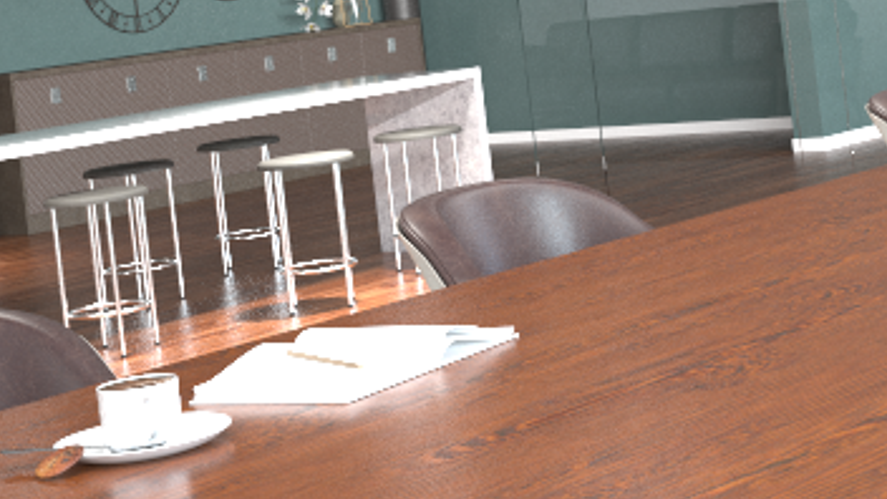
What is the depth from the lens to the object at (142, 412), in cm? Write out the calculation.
Edges: (61, 449), (224, 413)
True span across the view ≈ 13.9 cm
Apparent span = √((224 − 61)² + (449 − 413)²) = 167 px
Focal length ≈ 2230 px
Depth = focal length × true span ÷ apparent span = 2230 × 13.9 ÷ 167 = 185.6 cm
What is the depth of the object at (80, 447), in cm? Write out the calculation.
Edges: (1, 449), (165, 444)
True span across the view ≈ 13.3 cm
Apparent span = √((165 − 1)² + (449 − 444)²) = 164 px
Depth = focal length × true span ÷ apparent span = 2230 × 13.3 ÷ 164 = 180.8 cm
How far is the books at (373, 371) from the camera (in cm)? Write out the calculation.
Edges: (193, 406), (515, 331)
True span across the view ≈ 31.4 cm
Apparent span = √((515 − 193)² + (406 − 331)²) = 331 px
Depth = focal length × true span ÷ apparent span = 2230 × 31.4 ÷ 331 = 211.5 cm
